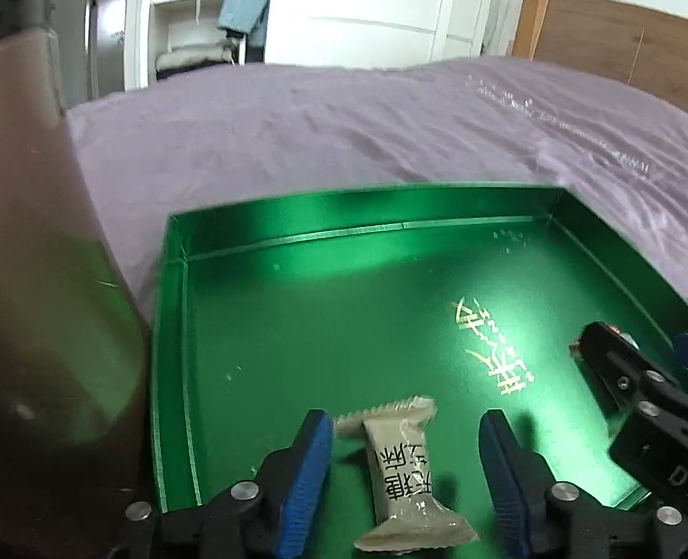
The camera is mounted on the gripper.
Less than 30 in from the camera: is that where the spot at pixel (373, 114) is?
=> yes
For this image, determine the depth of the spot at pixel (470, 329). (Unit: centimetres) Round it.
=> 18 cm
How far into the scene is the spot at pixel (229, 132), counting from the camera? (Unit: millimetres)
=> 364 mm
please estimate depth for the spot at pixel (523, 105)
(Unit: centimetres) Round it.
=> 64 cm
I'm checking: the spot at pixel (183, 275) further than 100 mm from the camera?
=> yes
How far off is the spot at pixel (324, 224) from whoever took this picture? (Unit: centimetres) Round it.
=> 23 cm
